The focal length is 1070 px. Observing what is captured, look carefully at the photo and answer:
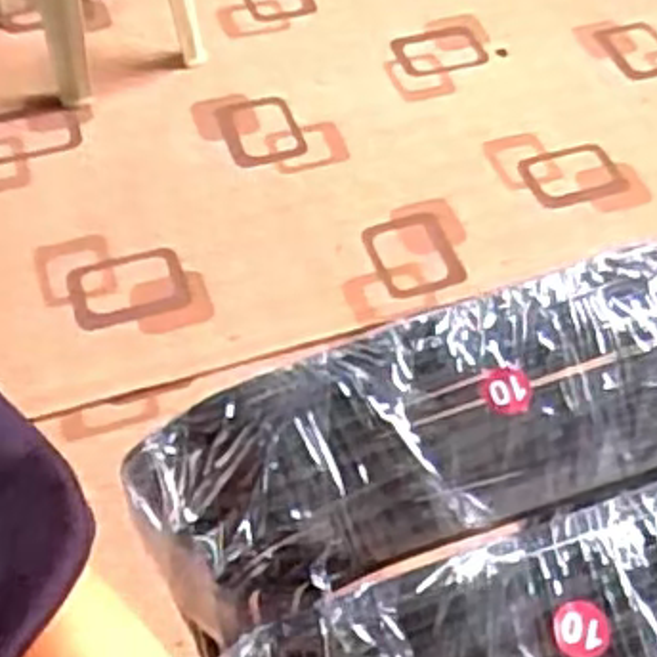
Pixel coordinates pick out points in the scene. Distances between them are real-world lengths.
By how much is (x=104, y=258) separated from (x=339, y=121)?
0.512 metres

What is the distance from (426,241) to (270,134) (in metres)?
0.375

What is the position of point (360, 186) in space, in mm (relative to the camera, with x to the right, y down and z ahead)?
(58, -256, 1928)

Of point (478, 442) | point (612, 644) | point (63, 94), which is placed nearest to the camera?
point (612, 644)

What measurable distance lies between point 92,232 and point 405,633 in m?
1.516

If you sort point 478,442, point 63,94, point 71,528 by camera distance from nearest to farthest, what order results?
1. point 71,528
2. point 478,442
3. point 63,94

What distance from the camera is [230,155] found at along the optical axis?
1984mm

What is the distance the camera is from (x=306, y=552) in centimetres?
50.5

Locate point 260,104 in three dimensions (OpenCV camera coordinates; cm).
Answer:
(-12.8, -42.9, 206.9)

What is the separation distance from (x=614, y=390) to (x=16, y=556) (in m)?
0.329

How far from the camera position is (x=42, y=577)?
302 mm

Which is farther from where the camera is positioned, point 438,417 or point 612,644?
point 438,417

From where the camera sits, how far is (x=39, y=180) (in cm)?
196.8

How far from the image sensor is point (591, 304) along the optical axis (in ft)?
1.847

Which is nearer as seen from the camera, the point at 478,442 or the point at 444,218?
the point at 478,442

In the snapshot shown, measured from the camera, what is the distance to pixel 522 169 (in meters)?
1.940

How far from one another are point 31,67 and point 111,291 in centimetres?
56.9

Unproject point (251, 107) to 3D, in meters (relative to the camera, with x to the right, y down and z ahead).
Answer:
(-0.144, -0.417, 2.049)

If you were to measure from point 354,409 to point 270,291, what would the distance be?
1.273 metres

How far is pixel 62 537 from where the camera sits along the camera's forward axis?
307 millimetres

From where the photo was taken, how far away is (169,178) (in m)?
1.971

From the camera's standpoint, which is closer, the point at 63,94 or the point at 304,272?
the point at 304,272

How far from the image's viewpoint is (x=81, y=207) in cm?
192.2
